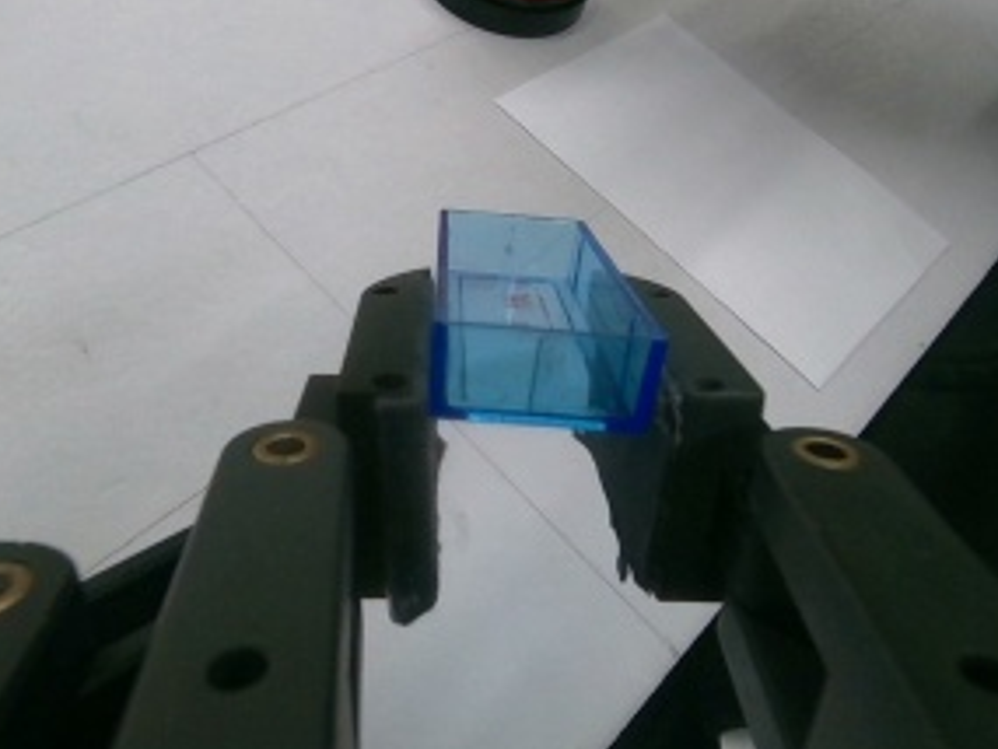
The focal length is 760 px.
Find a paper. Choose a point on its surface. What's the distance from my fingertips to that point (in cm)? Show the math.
Where the fingertips would meet: at (496, 376), depth ≈ 10.8 cm
Paper: at (803, 243), depth ≈ 27.1 cm
Forward = object depth − fingertip depth = 27.1 − 10.8 = 16.3 cm
Right of the fingertips ≈ 11.7 cm
Down from the fingertips ≈ -5.5 cm
Distance = √(forward² + right² + down²) = √(16.3² + 11.7² + (-5.5)²) = 20.8 cm
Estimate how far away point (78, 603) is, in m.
0.063
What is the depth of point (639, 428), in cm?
9.3
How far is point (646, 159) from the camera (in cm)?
27.4
